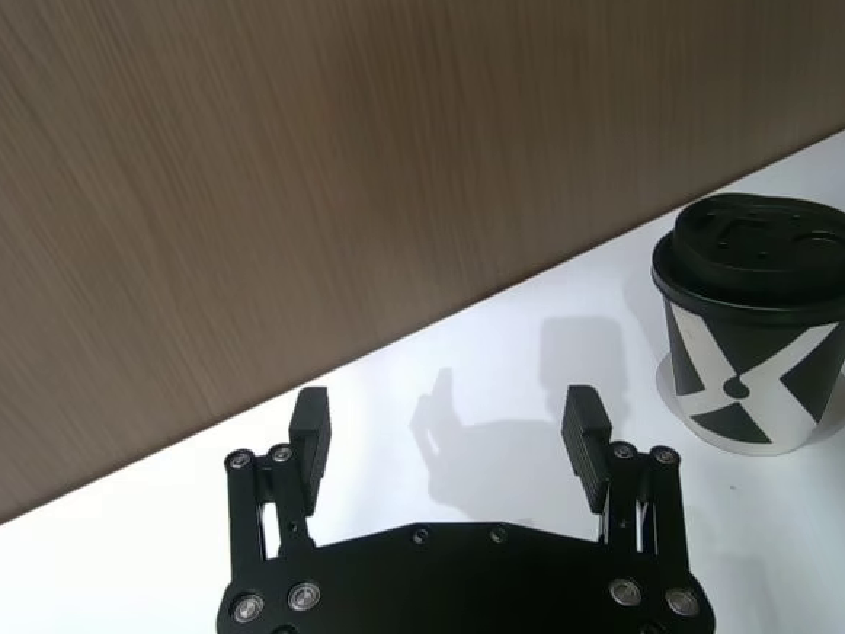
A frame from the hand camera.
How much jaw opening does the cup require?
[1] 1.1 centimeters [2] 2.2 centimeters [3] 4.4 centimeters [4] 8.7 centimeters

4

